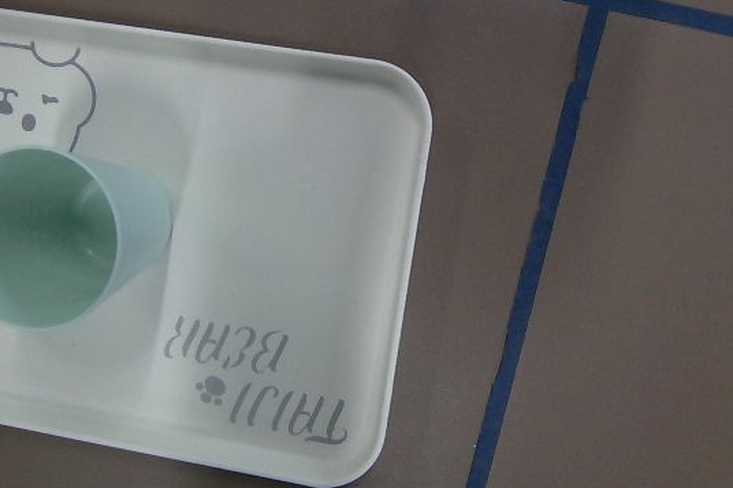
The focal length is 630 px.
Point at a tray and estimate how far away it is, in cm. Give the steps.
Pixel: (244, 357)
Endpoints: (120, 447), (176, 35)
Apparent size = √((176 - 120)² + (447 - 35)²) = 416 px
Actual size ≈ 22.3 cm
Distance = focal length · actual size / apparent size = 630 · 22.3 / 416 = 33.8 cm
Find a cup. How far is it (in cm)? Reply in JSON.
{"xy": [55, 227], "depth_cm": 33.0}
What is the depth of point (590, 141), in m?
0.323
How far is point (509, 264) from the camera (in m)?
0.326
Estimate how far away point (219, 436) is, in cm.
33.9
